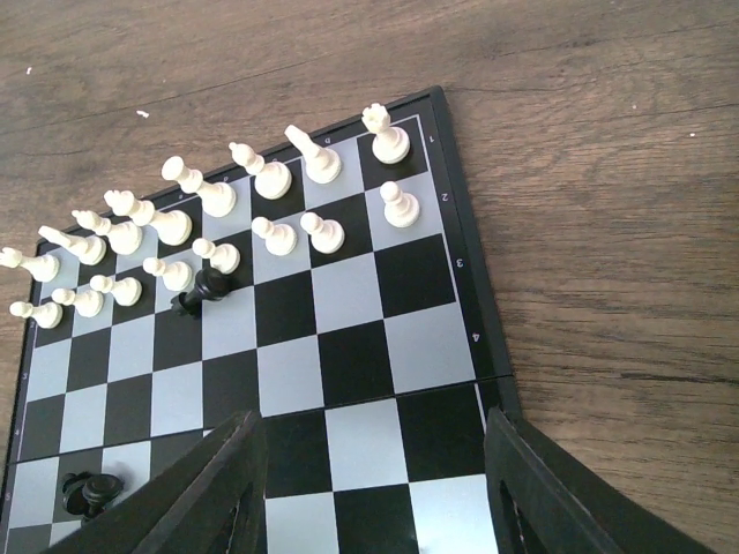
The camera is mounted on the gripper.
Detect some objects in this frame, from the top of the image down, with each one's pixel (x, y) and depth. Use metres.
1. white chess piece: [390, 144]; 0.208 m
2. white chess piece: [323, 165]; 0.215 m
3. white chess piece: [273, 180]; 0.226 m
4. white chess piece: [217, 200]; 0.237 m
5. white chess piece: [402, 208]; 0.194 m
6. white chess piece: [173, 227]; 0.242 m
7. white chess piece: [327, 237]; 0.206 m
8. white chess piece: [124, 238]; 0.256 m
9. white chess piece: [281, 239]; 0.215 m
10. white chess piece: [90, 251]; 0.265 m
11. white chess piece: [224, 257]; 0.224 m
12. white chess piece: [44, 268]; 0.278 m
13. white chess piece: [177, 276]; 0.233 m
14. black chess piece: [210, 284]; 0.217 m
15. white chess piece: [127, 291]; 0.244 m
16. white chess piece: [89, 302]; 0.253 m
17. white chess piece: [49, 315]; 0.264 m
18. black and white chessboard: [361, 322]; 0.195 m
19. black chess piece: [86, 494]; 0.204 m

